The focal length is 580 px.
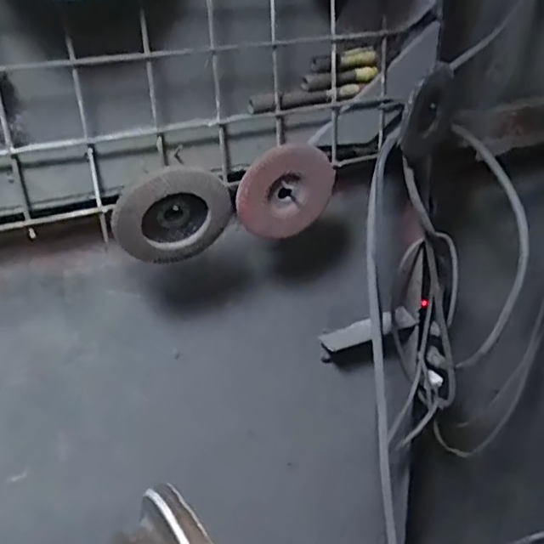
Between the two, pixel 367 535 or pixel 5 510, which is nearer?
pixel 5 510

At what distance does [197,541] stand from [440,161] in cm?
56.0

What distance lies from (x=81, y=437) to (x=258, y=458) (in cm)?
23.3

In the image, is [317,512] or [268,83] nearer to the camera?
[268,83]

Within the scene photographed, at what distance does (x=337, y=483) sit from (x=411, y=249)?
0.338 meters

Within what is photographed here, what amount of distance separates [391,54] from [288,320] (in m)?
0.296

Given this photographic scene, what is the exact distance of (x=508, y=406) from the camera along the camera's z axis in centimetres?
100.0

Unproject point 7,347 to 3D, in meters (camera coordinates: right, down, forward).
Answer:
(-0.239, 0.068, 0.521)

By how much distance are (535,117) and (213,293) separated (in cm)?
43.9

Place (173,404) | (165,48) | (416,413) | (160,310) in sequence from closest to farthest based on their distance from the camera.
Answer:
(165,48) < (160,310) < (173,404) < (416,413)

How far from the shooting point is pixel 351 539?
2.638 feet

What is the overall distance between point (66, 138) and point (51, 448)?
317 mm

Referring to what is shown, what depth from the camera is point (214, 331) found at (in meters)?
0.622

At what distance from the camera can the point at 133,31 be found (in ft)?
1.403

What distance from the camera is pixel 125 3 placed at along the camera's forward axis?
1.362ft

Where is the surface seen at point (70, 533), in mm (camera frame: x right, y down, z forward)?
(-216, 281, 621)

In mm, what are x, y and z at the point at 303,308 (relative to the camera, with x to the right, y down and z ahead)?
(36, 42, 654)

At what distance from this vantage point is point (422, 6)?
0.555m

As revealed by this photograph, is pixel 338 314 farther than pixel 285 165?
Yes

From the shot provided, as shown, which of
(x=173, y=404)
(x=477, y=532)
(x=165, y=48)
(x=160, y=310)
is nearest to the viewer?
(x=165, y=48)

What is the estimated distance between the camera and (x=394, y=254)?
25.16 inches

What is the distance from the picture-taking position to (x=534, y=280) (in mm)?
929

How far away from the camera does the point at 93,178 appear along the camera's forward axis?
0.456m
